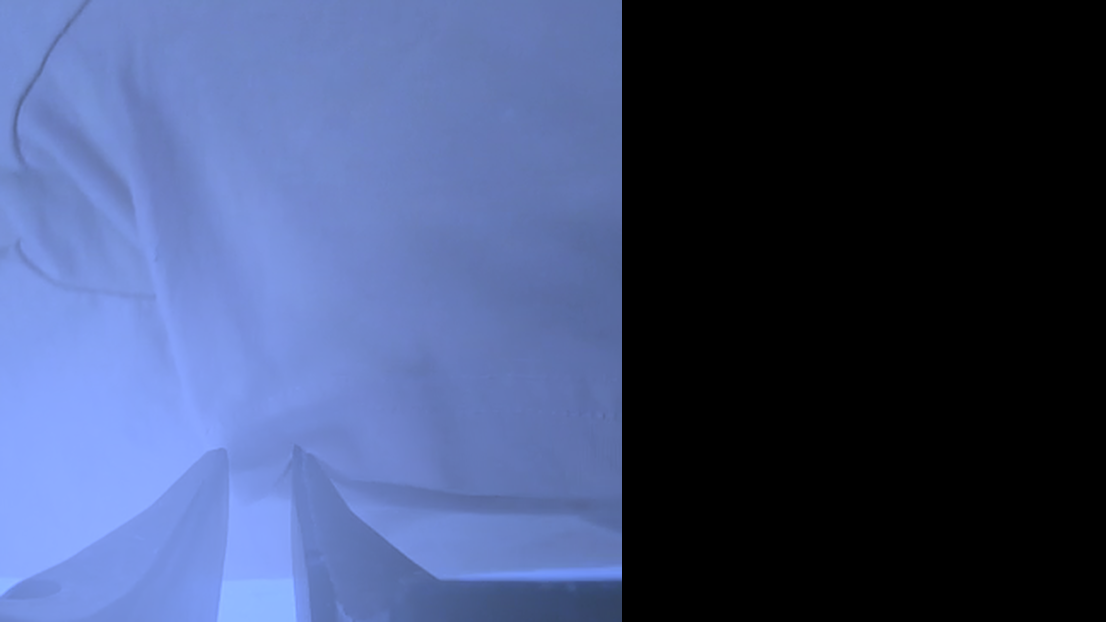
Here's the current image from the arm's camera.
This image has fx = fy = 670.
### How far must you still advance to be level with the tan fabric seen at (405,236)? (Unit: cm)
roughly 3.2 centimetres

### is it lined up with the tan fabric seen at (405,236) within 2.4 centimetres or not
no

